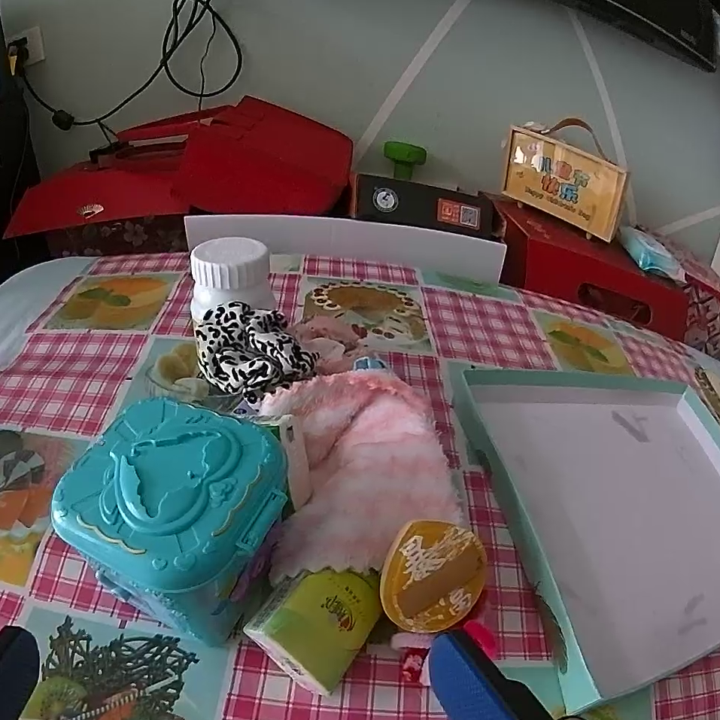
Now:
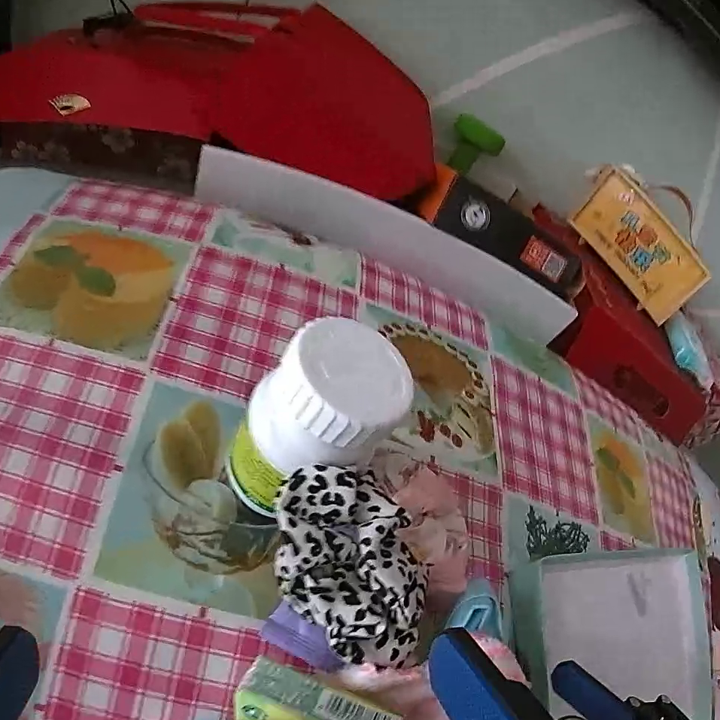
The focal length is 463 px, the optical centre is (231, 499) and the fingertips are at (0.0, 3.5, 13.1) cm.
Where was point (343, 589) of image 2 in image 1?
[238, 353]
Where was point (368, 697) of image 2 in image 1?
[277, 423]
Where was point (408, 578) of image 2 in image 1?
[281, 337]
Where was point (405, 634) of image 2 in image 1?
[290, 373]
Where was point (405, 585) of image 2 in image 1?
[279, 339]
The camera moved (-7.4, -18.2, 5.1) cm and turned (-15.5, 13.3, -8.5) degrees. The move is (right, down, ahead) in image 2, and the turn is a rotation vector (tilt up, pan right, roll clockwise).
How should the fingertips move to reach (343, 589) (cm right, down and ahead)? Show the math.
Same point in image 1: (238, 353)
Lens distortion: small
With the camera's turn undone = (238, 353) rotated by (15.5, -13.3, 8.5) degrees = (158, 188)
Disparity in y = 188 - 589 = -401 px
Pixels from centre = 188 - 499 = -311 px
Depth = (focal length · move down - pixels from centre · move ahead) / disparity = (463 · (-18.2) - (-311) · 5.1) / (-401) = (-8426.6 - (-1586.1)) / (-401) = -6840.5 / (-401) = 17.1 cm
Right of the camera ≈ 4.3 cm
Down from the camera ≈ 3.4 cm
From the fingertips = (right, down, depth) - fingertips = (4.3, 3.4, 17.1) - (0.0, 3.5, 13.1) = (4.3, -0.1, 4.0) cm
Would closing now pinch that exact spot? no
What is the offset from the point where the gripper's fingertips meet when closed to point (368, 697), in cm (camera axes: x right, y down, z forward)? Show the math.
Same point in image 1: (277, 423)
Lens distortion: noticeable, but triangulation still works here
With the camera's turn undone = (277, 423) rotated by (15.5, -13.3, 8.5) degrees = (190, 285)
Disparity in y = 285 - 697 = -412 px
Pixels from centre = 285 - 499 = -214 px
Depth = (focal length · move down - pixels from centre · move ahead) / disparity = (463 · (-18.2) - (-214) · 5.1) / (-412) = (-8426.6 - (-1091.4)) / (-412) = -7335.2 / (-412) = 17.8 cm
Right of the camera ≈ 5.8 cm
Down from the camera ≈ 8.4 cm
From the fingertips = (right, down, depth) - fingertips = (5.8, 8.4, 17.8) - (0.0, 3.5, 13.1) = (5.8, 4.9, 4.7) cm
Would closing now pinch that exact spot? no
